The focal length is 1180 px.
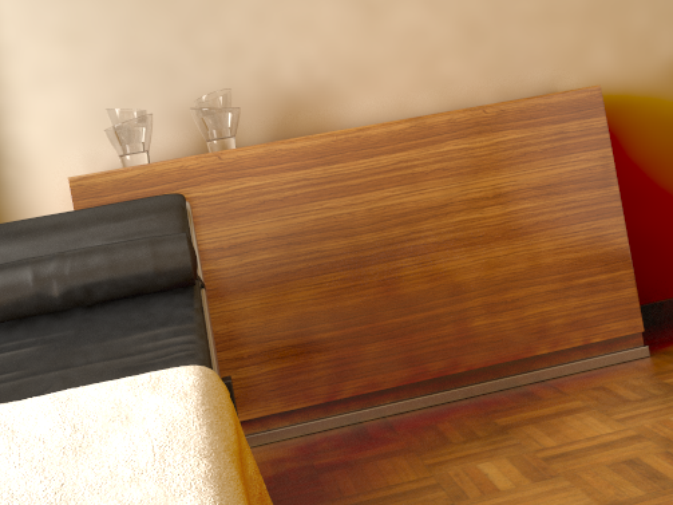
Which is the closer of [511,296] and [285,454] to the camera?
[285,454]

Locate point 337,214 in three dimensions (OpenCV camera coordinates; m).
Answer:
(0.01, -0.12, 3.66)

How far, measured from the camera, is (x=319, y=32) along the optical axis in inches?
160

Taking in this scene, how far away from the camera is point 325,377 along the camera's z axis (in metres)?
3.68

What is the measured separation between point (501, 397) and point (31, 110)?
179cm

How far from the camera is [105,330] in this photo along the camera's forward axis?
284cm

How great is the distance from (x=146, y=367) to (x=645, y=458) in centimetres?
115

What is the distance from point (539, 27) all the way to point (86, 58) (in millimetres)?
1567

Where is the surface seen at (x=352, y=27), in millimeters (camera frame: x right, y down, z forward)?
(54, -779, 4071)

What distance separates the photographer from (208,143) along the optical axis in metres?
3.75

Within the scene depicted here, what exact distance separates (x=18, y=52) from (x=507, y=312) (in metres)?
1.81

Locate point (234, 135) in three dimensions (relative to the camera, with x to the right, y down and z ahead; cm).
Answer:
(-32, -37, 376)

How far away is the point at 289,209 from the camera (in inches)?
143

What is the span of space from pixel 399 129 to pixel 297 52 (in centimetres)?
59

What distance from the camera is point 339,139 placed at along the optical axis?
364cm

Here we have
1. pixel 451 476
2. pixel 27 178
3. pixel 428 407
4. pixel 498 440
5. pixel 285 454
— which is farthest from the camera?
pixel 27 178

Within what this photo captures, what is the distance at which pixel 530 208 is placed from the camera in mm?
3722

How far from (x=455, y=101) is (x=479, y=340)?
2.96 ft

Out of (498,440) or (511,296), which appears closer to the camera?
(498,440)

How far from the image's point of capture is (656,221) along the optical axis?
4.23 metres

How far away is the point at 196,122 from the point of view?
3740 millimetres

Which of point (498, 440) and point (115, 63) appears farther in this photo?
point (115, 63)

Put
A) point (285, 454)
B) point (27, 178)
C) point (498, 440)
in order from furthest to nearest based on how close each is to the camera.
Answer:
point (27, 178), point (285, 454), point (498, 440)
